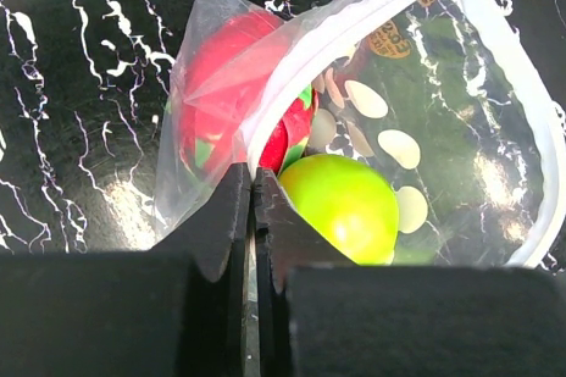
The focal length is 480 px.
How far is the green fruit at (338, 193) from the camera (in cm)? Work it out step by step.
True size ~ 7.4 cm
Endpoints: (301, 159), (394, 244)
Size in pixels = sqrt((394 - 301)**2 + (244 - 159)**2) = 126 px
Distance = focal length * true size / size in pixels = 480 * 7.4 / 126 = 28.2 cm
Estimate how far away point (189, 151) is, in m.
0.305
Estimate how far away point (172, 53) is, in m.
0.374
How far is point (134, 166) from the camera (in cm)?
37.2
